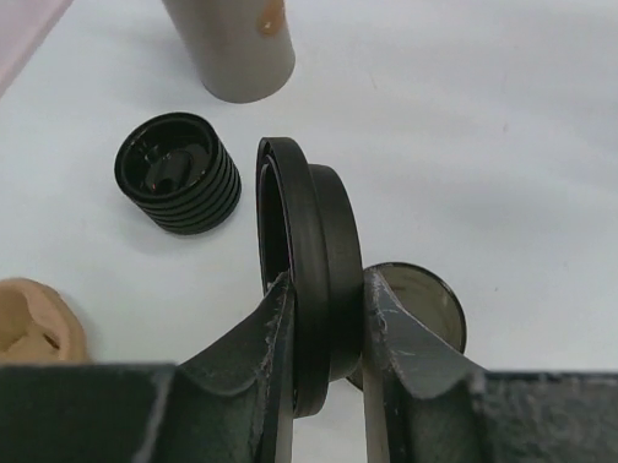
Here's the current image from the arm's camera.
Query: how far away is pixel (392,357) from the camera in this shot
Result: approx. 3.2 in
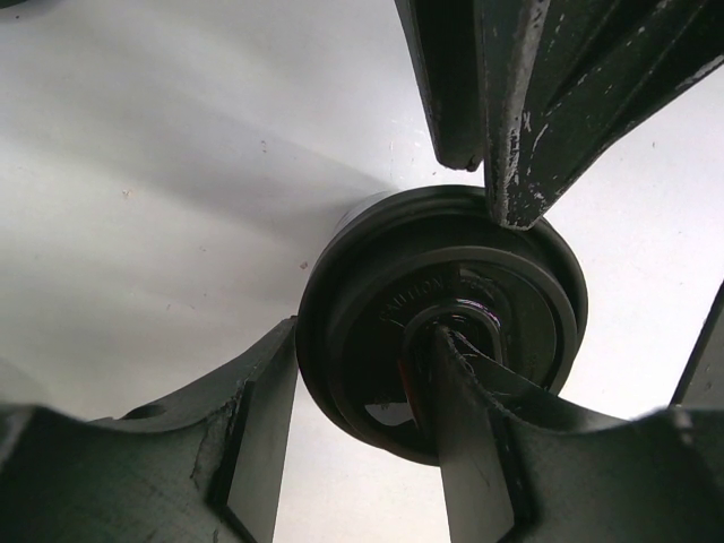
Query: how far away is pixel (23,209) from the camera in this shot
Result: approx. 7.6 in
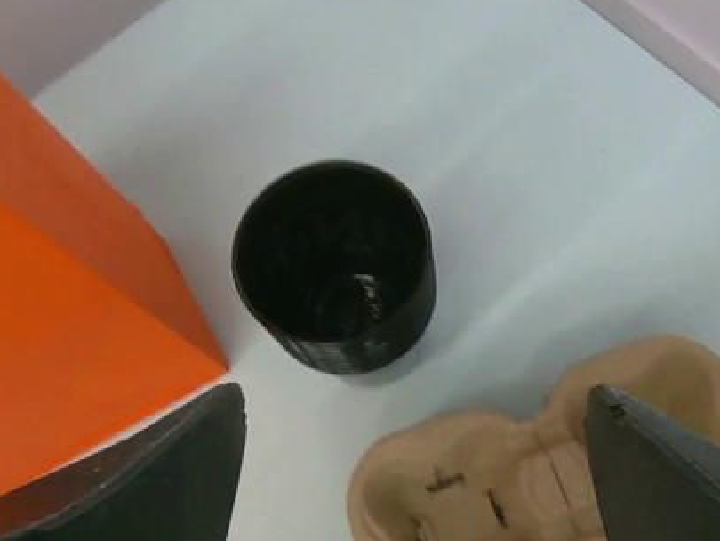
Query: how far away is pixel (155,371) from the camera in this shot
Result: approx. 15.4 in
